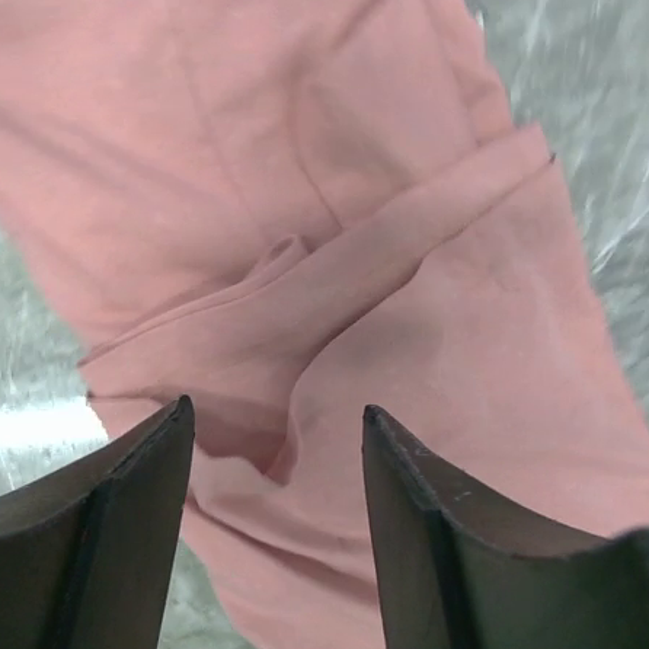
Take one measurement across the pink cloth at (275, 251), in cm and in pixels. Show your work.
Physical size ≈ 20.6 cm
Edge pixels: (82, 367), (509, 112)
Apparent size = √((509 − 82)² + (367 − 112)²) = 497 px
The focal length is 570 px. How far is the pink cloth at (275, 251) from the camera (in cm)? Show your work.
Distance from the camera = focal length × physical size ÷ apparent size = 570 × 20.6 ÷ 497 = 23.6 cm
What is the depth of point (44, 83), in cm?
21.0
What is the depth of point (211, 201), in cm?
22.8
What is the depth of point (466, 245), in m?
0.240
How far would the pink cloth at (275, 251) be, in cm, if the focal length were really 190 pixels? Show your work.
Distance from the camera = focal length × physical size ÷ apparent size = 190 × 20.6 ÷ 497 = 7.9 cm
